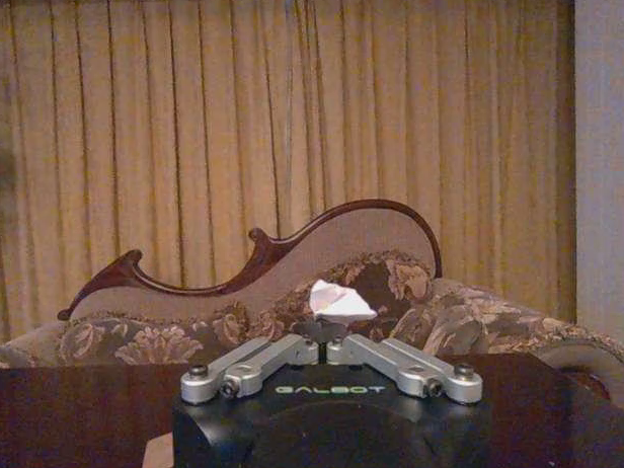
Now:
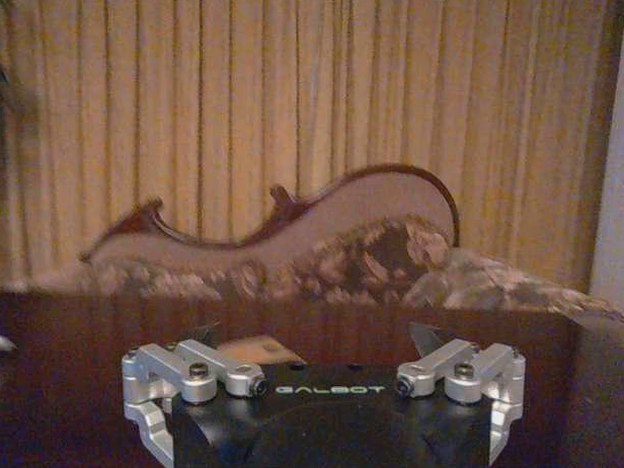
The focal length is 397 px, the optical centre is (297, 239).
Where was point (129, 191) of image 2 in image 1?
[109, 245]
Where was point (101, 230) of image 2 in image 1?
[81, 287]
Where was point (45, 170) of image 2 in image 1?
[23, 227]
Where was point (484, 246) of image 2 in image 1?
[469, 272]
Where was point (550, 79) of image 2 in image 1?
[514, 107]
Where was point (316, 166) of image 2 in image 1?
[295, 205]
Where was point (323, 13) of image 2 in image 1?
[291, 59]
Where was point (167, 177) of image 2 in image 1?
[147, 226]
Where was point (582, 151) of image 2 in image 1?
[553, 173]
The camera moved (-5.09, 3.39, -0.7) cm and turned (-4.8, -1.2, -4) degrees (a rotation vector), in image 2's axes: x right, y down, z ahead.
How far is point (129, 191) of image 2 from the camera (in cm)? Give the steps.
Match in image 1: (109, 245)
Lens distortion: small
Without the rotation = (109, 245) rotated by (4.8, 1.2, 4) degrees = (120, 199)
Parallax in x = 120 - 129 = -9 px, too small to triangulate
Depth by eye ≈ 231.5 cm
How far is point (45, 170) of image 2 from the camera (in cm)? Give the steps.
Match in image 1: (23, 227)
Lens distortion: small
Without the rotation = (23, 227) rotated by (4.8, 1.2, 4) degrees = (36, 175)
Parallax in x = 36 - 45 = -9 px, too small to triangulate
Depth by eye ≈ 229.3 cm
